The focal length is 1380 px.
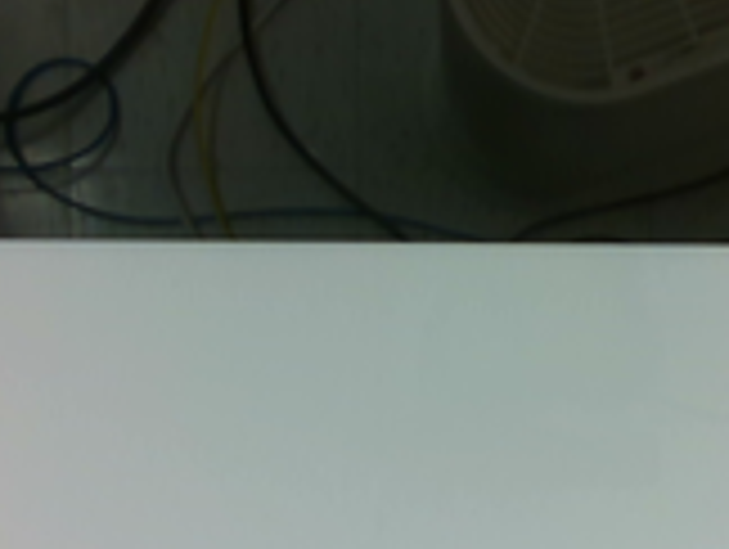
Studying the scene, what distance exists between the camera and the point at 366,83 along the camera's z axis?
1.431m

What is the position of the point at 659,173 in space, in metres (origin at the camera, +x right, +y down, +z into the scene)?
(0.299, -0.103, 1.392)

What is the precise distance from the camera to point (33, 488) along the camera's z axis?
456mm

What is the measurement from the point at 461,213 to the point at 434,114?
10.6cm

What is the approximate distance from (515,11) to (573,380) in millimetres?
584

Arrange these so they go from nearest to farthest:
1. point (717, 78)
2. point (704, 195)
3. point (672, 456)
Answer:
point (672, 456) < point (717, 78) < point (704, 195)

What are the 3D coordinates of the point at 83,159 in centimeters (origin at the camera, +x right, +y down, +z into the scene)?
(-28.9, -11.8, 145.2)

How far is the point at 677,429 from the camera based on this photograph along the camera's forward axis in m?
0.445

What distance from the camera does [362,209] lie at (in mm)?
1419

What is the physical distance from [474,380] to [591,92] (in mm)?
567

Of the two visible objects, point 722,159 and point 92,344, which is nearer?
point 92,344

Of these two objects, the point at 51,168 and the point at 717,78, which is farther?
the point at 51,168

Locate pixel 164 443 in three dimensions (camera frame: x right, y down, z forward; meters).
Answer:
(-0.065, 0.055, 0.454)

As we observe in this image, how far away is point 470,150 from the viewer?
1401 mm

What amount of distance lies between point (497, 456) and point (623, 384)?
0.048m

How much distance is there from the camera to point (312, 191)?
1429 millimetres

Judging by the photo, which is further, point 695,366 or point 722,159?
point 722,159

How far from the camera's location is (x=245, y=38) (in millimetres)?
1435

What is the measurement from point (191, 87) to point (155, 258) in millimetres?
1016

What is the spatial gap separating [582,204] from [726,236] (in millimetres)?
148

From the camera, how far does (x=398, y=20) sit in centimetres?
143.4

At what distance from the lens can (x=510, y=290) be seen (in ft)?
1.484

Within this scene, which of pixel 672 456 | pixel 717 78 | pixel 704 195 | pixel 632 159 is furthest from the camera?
pixel 704 195
